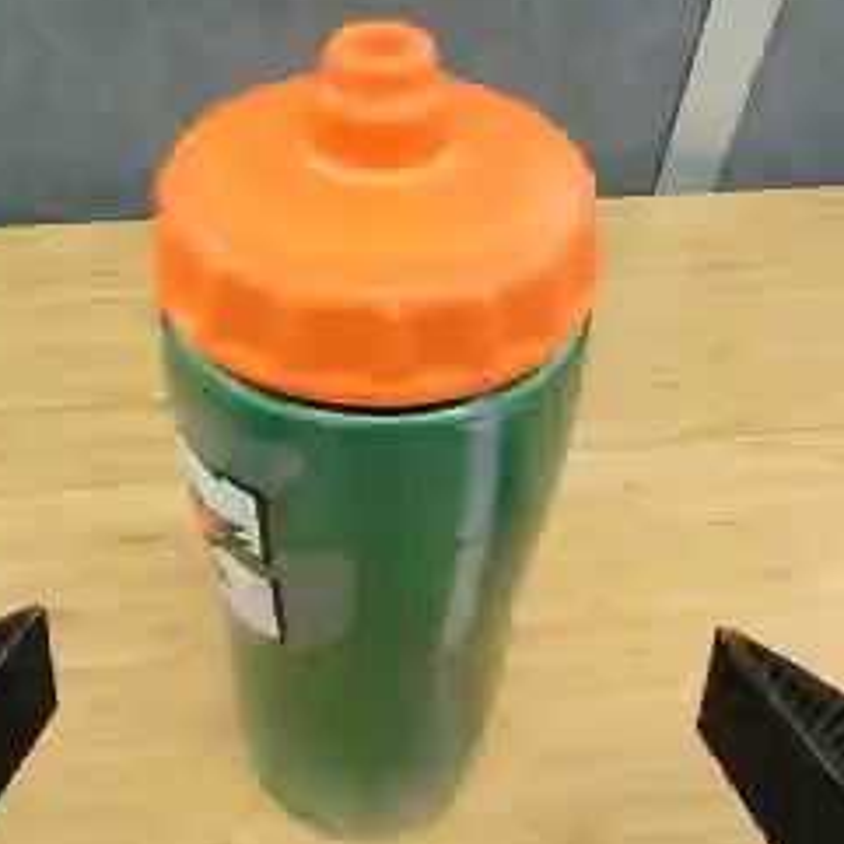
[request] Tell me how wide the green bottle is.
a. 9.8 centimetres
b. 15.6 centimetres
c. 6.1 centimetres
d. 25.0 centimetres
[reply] c. 6.1 centimetres
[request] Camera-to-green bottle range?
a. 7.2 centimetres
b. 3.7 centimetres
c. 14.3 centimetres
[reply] c. 14.3 centimetres
